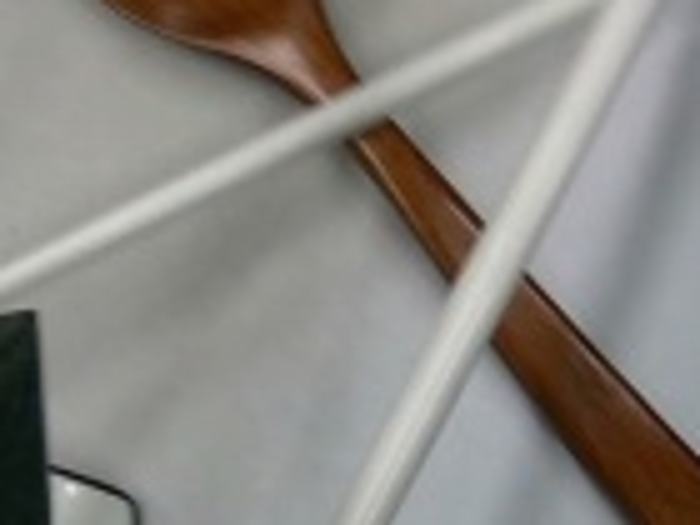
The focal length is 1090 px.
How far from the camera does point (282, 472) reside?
0.580ft

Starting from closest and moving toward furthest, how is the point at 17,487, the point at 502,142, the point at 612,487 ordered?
1. the point at 17,487
2. the point at 612,487
3. the point at 502,142

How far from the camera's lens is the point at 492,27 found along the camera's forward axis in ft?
0.645

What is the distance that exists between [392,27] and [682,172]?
5.7cm

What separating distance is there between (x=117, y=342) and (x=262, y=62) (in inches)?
2.08

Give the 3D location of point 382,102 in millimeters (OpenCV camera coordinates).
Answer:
(5, -26, 180)

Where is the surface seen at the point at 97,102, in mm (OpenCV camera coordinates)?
(-45, -28, 191)

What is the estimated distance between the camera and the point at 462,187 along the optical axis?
191 millimetres

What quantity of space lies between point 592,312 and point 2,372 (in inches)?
4.87

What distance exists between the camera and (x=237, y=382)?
0.591 feet

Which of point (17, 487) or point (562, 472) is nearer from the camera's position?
point (17, 487)

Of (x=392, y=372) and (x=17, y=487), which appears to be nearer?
(x=17, y=487)

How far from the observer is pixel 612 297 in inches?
7.36

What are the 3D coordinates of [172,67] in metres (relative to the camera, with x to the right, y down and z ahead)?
(-0.032, -0.035, 0.194)

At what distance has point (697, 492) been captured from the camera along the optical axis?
173 millimetres

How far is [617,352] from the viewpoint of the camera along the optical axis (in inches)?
7.27

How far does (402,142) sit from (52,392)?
0.071 meters

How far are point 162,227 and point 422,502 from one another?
0.209ft

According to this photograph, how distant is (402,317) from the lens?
0.605 feet

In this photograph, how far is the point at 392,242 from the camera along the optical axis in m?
0.188

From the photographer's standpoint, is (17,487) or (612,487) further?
(612,487)

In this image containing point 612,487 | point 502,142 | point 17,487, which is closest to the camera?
point 17,487

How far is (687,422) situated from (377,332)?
0.054 metres
